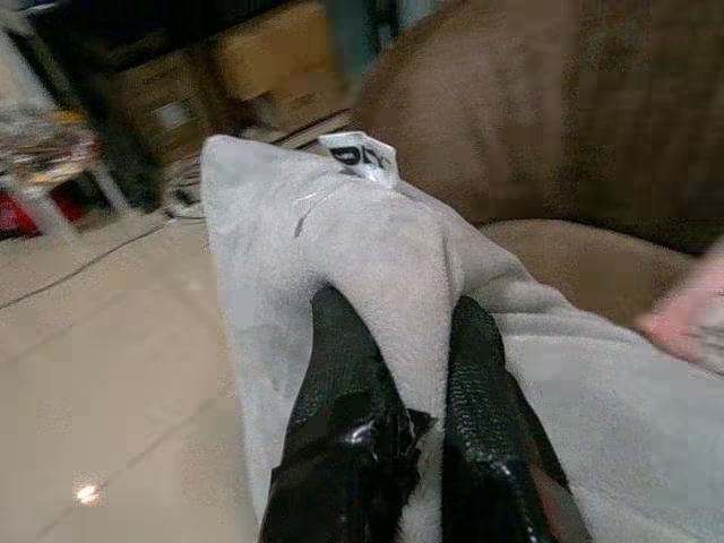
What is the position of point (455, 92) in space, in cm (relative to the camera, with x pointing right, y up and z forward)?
(12.5, 24.5, 64.0)

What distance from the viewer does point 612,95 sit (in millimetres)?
599

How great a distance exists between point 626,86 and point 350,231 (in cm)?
64.3

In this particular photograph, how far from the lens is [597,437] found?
0.276ft

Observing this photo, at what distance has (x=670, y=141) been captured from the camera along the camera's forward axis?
0.576m

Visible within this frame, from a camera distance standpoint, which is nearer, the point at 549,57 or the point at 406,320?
the point at 406,320

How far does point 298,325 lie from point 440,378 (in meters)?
0.054

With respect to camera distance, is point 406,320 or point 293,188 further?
point 293,188

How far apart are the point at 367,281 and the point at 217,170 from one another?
0.111 meters

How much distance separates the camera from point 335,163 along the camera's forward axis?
14.3 centimetres

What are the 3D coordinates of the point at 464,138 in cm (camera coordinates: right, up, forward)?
(14.3, 18.7, 66.3)

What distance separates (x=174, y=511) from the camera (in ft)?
2.912

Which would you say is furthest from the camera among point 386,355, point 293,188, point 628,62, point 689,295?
point 628,62

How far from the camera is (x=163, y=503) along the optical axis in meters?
0.902

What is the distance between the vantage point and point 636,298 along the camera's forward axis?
0.563m

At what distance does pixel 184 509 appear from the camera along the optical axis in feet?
2.907

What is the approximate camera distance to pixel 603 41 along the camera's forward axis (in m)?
0.591

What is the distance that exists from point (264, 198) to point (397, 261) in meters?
0.074

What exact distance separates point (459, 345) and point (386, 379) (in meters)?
0.013

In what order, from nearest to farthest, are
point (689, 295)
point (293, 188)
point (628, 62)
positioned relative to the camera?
point (293, 188)
point (689, 295)
point (628, 62)

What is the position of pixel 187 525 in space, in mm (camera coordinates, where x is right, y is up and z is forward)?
(-333, -480, 866)

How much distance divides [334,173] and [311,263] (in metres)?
0.041

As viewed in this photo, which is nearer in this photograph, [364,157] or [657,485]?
[657,485]
